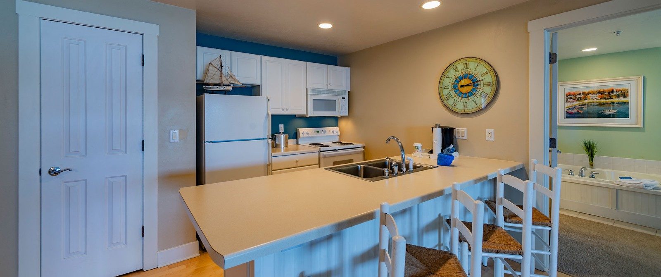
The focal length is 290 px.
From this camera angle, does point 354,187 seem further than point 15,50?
No

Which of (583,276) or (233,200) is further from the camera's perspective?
(583,276)

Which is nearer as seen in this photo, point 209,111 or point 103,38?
point 103,38

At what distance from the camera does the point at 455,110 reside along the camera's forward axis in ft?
9.37

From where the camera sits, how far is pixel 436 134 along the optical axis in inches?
109

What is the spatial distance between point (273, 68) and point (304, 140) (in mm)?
1084

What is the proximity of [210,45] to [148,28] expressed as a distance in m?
1.00

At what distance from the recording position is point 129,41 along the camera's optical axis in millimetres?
2258

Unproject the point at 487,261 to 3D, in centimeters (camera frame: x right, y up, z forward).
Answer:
(132, -104, 241)

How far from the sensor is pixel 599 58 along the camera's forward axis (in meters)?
4.25

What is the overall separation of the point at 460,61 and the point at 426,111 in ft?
2.02

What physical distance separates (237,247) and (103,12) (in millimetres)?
2307

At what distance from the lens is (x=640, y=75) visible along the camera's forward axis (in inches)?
152

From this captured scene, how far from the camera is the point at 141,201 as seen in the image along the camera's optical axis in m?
2.35

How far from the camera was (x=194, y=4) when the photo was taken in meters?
2.40

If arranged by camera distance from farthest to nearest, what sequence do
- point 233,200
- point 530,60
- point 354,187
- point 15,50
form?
1. point 530,60
2. point 15,50
3. point 354,187
4. point 233,200

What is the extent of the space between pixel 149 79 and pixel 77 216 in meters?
1.15

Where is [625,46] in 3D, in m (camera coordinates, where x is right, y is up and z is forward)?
(3.90, 1.22, 3.78)

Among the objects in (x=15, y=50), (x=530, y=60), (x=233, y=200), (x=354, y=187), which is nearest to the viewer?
(x=233, y=200)

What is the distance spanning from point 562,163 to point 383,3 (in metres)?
4.36

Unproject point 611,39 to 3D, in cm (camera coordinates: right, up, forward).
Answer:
(339, 119, 345)

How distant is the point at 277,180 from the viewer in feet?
5.78

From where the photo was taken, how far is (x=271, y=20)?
2.82 metres
